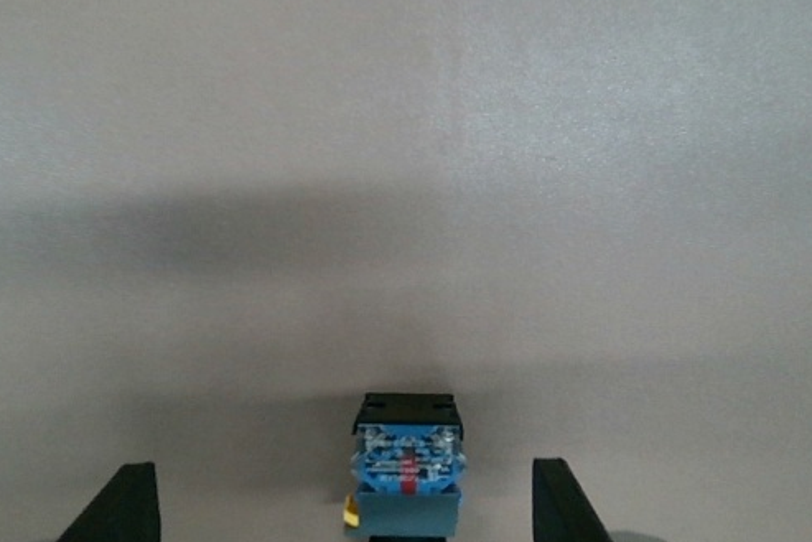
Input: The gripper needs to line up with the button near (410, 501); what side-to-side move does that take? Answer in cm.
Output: 1.8 right
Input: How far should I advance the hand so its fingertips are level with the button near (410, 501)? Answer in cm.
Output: 2.8
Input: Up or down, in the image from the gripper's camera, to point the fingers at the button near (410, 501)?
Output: down
